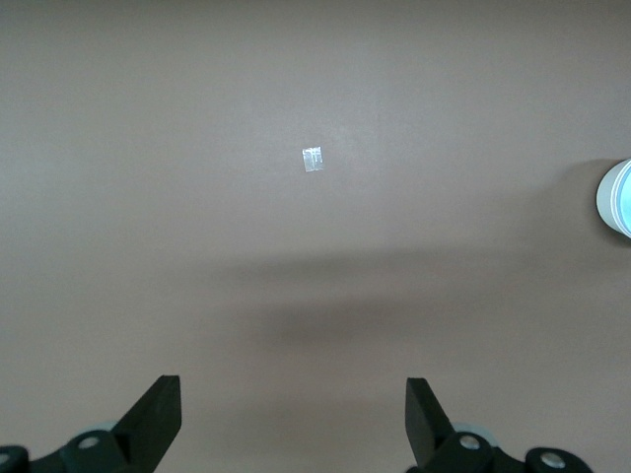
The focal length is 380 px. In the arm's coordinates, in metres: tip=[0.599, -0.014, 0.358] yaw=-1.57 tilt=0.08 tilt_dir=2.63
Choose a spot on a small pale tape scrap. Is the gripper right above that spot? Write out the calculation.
Small pale tape scrap: pixel (313, 159)
Where the gripper would land: (321, 243)
Offset right in the image ≈ -0.008 m
Offset up in the image ≈ 0.116 m
Image right, in the arm's axes = (cos(yaw), sin(yaw)) = (cos(-1.57), sin(-1.57)) = (0.001, -1.000)
Image up, in the arm's axes = (-sin(yaw), cos(yaw)) = (1.000, 0.001)
Move = offset right × image right + offset up × image up = -0.008 × (0.001, -1.000) + 0.116 × (1.000, 0.001) = (0.116, 0.008) m
Target = tip + move = (0.599, -0.014) + (0.116, 0.008) = (0.715, -0.006) m
Distance to move = √(0.116² + 0.008²) = 0.116 m
Lined up (within 0.02 m)? 0.116 ≥ 0.02, so no
